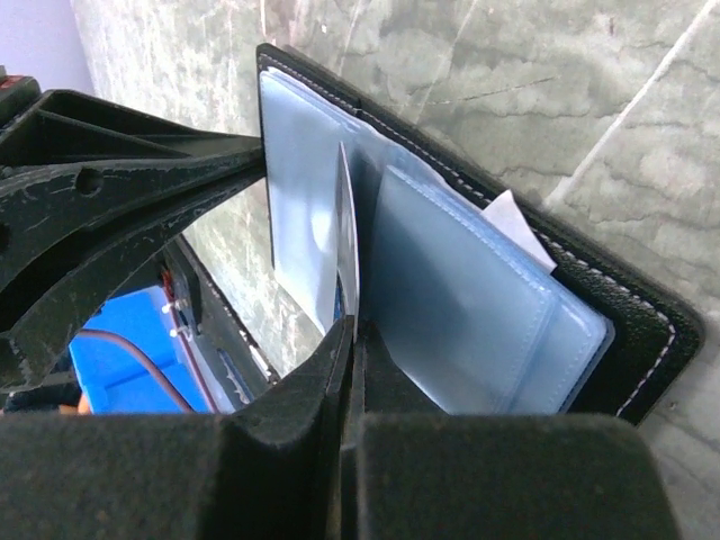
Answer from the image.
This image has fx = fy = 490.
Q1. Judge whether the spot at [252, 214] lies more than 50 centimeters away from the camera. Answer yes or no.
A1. No

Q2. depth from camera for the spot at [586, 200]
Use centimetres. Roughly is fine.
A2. 9 centimeters

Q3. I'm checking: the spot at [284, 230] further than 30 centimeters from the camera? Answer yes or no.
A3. No

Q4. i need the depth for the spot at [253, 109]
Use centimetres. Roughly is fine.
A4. 21 centimeters

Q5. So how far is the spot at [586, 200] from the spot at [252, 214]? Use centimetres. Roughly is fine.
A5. 19 centimeters

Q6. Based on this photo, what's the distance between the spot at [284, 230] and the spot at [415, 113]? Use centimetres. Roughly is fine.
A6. 9 centimeters

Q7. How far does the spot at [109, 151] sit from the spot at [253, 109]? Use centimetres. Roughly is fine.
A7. 6 centimeters

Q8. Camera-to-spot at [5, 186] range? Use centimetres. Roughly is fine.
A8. 12 centimeters

